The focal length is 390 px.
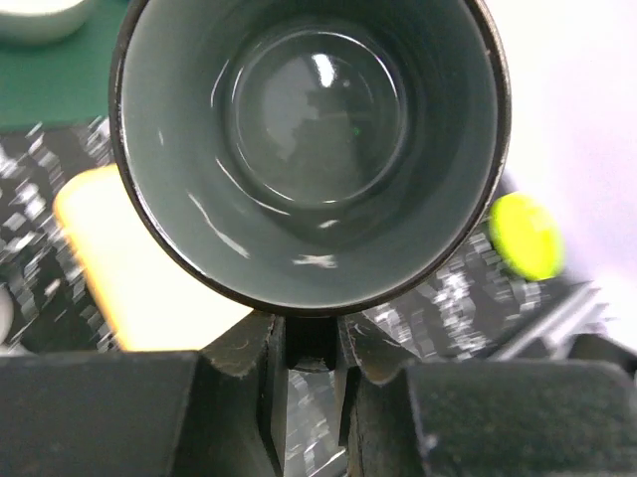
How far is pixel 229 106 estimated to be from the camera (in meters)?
0.111

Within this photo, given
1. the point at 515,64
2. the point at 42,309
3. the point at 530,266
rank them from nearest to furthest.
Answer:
the point at 42,309, the point at 530,266, the point at 515,64

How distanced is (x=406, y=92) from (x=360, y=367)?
77 mm

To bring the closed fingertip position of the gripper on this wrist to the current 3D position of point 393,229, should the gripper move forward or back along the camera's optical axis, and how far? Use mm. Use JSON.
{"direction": "back", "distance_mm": 43}

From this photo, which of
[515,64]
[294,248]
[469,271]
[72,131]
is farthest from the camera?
[515,64]

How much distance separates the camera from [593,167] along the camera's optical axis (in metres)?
0.642

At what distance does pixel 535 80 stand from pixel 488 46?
71.9cm

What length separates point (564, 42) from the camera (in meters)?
0.618

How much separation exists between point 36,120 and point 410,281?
43.4 centimetres

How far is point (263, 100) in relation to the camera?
0.112 metres

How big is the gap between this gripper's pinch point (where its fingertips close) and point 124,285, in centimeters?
27.8

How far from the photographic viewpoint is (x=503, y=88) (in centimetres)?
8.2

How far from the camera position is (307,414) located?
1.305 ft

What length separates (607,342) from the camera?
434 millimetres

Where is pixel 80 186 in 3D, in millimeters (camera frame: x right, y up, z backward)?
(-231, 54, -371)

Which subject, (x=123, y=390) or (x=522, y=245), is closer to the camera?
(x=123, y=390)

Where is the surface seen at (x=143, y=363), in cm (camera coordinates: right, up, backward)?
(-1.6, -1.1, -3.4)

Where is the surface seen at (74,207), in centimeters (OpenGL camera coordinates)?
(-23.3, 3.3, -36.4)

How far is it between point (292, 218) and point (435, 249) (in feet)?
0.142

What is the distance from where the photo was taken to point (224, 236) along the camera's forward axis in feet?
0.338

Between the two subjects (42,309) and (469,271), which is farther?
(469,271)

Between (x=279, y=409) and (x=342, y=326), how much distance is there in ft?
0.085

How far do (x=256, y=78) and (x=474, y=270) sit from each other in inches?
21.72

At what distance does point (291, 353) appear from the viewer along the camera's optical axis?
0.117 metres

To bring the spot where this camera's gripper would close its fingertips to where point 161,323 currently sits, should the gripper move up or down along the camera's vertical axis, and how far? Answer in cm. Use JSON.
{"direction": "down", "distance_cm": 5.7}

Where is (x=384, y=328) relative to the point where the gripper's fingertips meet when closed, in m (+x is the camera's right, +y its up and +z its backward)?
(0.082, -0.088, -0.331)
